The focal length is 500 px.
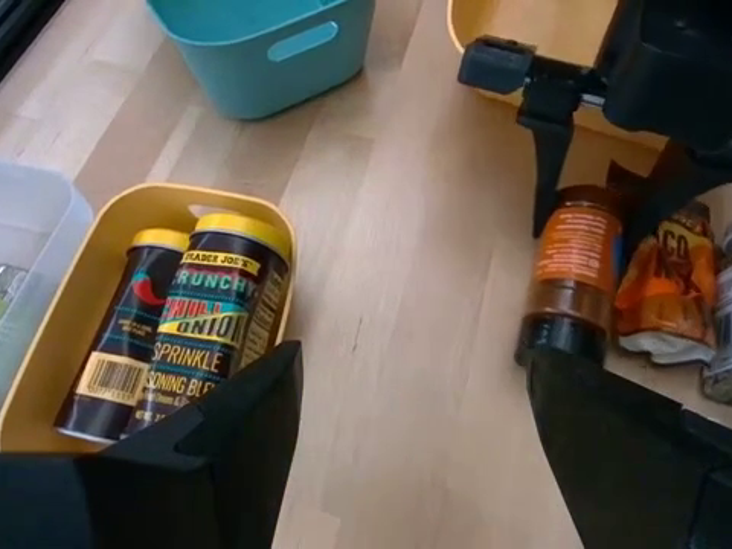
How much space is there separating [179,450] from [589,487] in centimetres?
6.5

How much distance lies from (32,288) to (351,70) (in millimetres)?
248

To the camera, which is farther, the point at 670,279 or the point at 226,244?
the point at 670,279

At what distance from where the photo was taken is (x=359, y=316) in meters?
0.29

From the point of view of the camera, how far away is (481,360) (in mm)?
285

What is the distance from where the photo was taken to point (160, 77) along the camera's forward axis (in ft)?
1.23

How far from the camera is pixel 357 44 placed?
33.7cm

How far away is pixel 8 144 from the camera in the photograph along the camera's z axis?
34.6 centimetres

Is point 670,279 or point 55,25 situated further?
point 55,25

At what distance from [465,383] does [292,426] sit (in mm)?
201

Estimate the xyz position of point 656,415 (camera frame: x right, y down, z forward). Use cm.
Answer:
(4.2, 2.0, 7.1)

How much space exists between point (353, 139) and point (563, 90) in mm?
152

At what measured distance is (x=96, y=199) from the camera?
32.8 centimetres

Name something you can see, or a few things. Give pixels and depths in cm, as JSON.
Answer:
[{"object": "yellow tray", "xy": [26, 435], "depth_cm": 21.1}]

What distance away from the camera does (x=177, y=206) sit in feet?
0.88

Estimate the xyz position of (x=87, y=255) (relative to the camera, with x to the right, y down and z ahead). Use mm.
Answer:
(-140, -10, 245)

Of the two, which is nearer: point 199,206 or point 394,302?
point 199,206

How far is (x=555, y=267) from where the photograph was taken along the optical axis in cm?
26.5
